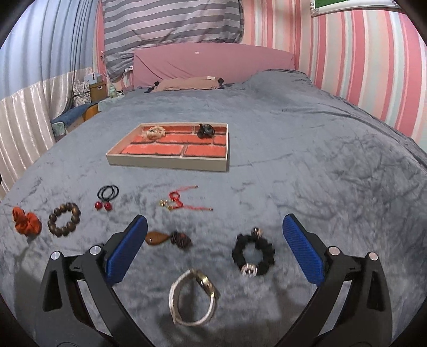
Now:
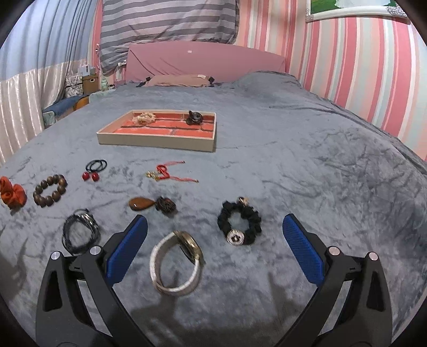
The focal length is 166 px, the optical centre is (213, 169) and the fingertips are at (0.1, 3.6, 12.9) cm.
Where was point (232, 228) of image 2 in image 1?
[246, 262]
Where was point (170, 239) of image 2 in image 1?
[187, 276]
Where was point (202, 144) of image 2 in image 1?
[215, 164]
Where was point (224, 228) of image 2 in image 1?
[238, 261]
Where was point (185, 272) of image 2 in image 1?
[201, 304]
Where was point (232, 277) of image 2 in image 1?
[245, 308]
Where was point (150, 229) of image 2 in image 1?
[166, 264]
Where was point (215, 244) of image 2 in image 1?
[230, 276]
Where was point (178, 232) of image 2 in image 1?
[194, 270]
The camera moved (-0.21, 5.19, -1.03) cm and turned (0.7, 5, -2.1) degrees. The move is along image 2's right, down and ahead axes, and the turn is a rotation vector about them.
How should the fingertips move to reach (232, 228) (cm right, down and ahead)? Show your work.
Same point in image 1: (246, 262)
Lens distortion: too large to triangulate
Depth ≈ 21.9 cm
Right of the camera ≈ 2.6 cm
Down from the camera ≈ 8.2 cm
Offset = (right, down, depth) - fingertips = (2.6, 8.2, 21.9) - (0.1, 3.6, 12.9) = (2.5, 4.6, 9.0) cm
If I closed now, would that point be between the fingertips? no
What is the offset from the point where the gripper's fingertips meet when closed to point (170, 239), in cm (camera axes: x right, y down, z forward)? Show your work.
Same point in image 1: (187, 276)
Lens distortion: too large to triangulate
Depth ≈ 18.1 cm
Right of the camera ≈ -5.1 cm
Down from the camera ≈ 8.3 cm
Offset = (right, down, depth) - fingertips = (-5.1, 8.3, 18.1) - (0.1, 3.6, 12.9) = (-5.2, 4.7, 5.2) cm
If I closed now, would that point be between the fingertips? no
